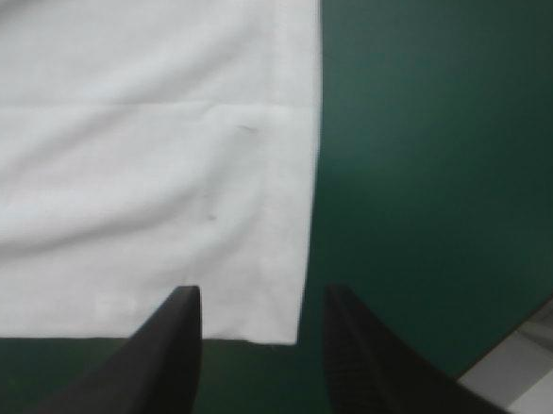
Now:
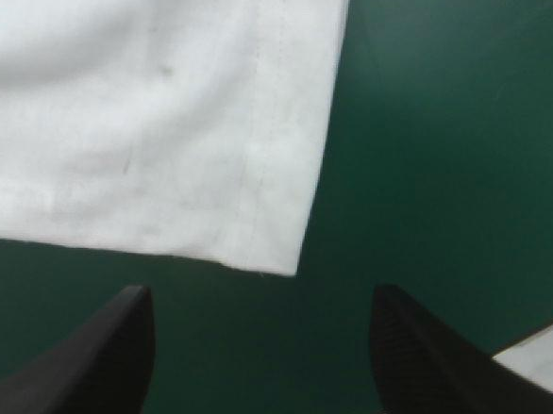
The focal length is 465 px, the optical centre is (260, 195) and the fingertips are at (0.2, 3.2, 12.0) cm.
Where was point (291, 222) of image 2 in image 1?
[290, 307]
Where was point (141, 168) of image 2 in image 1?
[193, 279]
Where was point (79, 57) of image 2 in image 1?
[161, 215]
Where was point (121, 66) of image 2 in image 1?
[185, 217]
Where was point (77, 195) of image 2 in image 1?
[152, 301]
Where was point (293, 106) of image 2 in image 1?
[288, 233]
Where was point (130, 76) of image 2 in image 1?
[190, 223]
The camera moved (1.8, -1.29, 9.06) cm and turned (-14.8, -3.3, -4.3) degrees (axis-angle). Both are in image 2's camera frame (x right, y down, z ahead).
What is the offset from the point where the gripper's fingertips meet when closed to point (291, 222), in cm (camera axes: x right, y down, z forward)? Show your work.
In image 1: (290, 307)
Lens distortion: small
Without the rotation = (290, 307) rotated by (14.8, 3.3, 4.3) degrees = (312, 188)
Shift in y = 188 - 222 = -34 px
Pixels from centre = 188 - 195 = -7 px
Depth = (focal length × move down - pixels from centre × move ahead) / shift = (465 × (-1.29) - (-7) × 9.06) / (-34) = (-599.85 - (-63.42)) / (-34) = -536.43 / (-34) = 15.8 cm
Right of the camera = (x - centre x) × depth / focal length = (291 - 260) × 15.8 / 465 = 1.1 cm
Down from the camera = (y - centre y) × depth / focal length = (222 - 195) × 15.8 / 465 = 0.9 cm
From the fingertips = (right, down, depth) - fingertips = (1.1, 0.9, 15.8) - (0.2, 3.2, 12.0) = (0.9, -2.3, 3.8) cm
If I closed now, would that point be between the fingertips? no
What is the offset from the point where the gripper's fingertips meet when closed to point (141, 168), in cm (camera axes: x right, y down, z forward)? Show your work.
In image 1: (193, 279)
Lens distortion: small
Without the rotation = (193, 279) rotated by (14.8, 3.3, 4.3) degrees = (219, 154)
Shift in x = 219 - 141 = 78 px
Pixels from centre = 219 - 260 = -41 px
Depth = (focal length × move right - pixels from centre × move ahead) / shift = (465 × 1.8 - (-41) × 9.06) / 78 = (837 - (-371.46)) / 78 = 1208.46 / 78 = 15.5 cm
Right of the camera = (x - centre x) × depth / focal length = (141 - 260) × 15.5 / 465 = -4.0 cm
Down from the camera = (y - centre y) × depth / focal length = (168 - 195) × 15.5 / 465 = -0.9 cm
From the fingertips = (right, down, depth) - fingertips = (-4.0, -0.9, 15.5) - (0.2, 3.2, 12.0) = (-4.2, -4.1, 3.5) cm
If I closed now, would that point be between the fingertips? no
